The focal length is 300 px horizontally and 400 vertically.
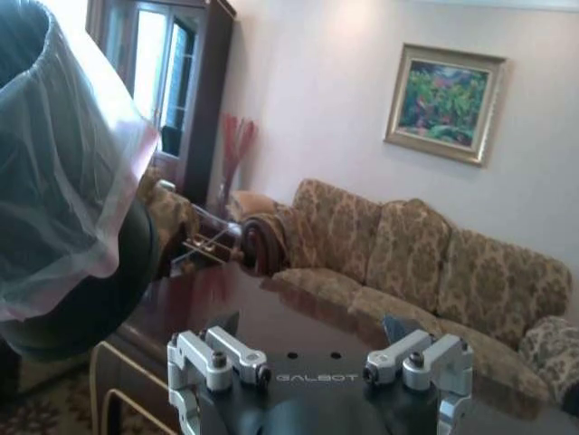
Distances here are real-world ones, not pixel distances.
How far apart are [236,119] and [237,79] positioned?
423 millimetres

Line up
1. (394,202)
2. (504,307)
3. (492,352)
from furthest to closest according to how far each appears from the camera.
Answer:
(394,202), (504,307), (492,352)

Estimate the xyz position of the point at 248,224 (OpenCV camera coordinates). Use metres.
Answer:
(-0.304, 0.013, 2.094)

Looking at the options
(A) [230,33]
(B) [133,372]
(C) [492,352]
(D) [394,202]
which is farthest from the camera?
(A) [230,33]

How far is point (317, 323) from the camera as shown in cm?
122.6

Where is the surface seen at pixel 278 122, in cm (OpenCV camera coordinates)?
(-13.1, -75.3, 298.7)

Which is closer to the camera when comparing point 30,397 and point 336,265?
point 30,397

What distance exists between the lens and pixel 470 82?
92.01 inches

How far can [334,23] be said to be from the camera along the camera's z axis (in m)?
2.78

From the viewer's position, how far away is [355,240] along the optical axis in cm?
237.0

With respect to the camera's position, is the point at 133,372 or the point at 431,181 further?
the point at 431,181

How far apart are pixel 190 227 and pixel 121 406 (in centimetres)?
95.0

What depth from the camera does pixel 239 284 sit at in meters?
1.37

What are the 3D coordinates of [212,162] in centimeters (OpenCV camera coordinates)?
(-88.1, -49.5, 328.3)

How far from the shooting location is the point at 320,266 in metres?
2.31

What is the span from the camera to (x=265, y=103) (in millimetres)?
3043

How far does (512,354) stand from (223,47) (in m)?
3.13

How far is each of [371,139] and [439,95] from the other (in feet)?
1.96

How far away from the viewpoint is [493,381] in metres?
1.21

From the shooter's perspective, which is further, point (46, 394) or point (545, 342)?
point (545, 342)

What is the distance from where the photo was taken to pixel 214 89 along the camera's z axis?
3094 mm

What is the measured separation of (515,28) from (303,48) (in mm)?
1741

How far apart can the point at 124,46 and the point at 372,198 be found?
2.98 m
